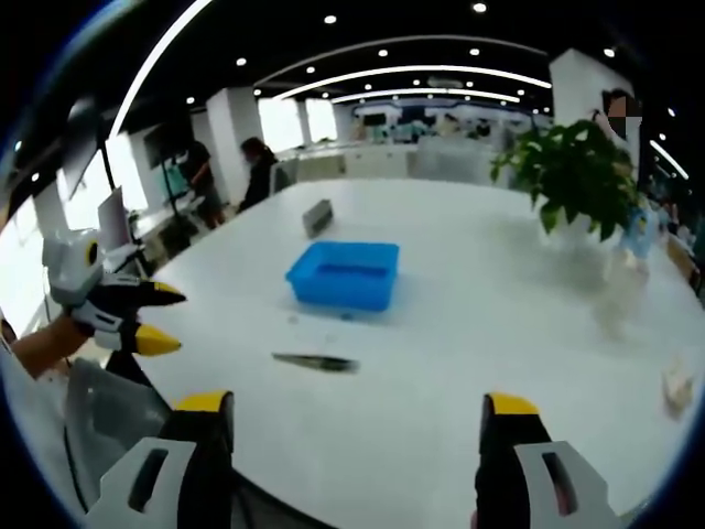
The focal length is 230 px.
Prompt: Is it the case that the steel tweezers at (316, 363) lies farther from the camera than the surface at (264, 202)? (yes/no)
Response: no

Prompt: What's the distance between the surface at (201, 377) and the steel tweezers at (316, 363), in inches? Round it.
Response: about 7 in

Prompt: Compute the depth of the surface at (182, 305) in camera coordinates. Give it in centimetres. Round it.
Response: about 43 cm

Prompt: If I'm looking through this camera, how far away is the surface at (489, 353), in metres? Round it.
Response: about 0.26 m

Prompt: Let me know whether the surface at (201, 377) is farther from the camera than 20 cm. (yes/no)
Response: yes

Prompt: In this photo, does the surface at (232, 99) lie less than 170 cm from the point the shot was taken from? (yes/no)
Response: no

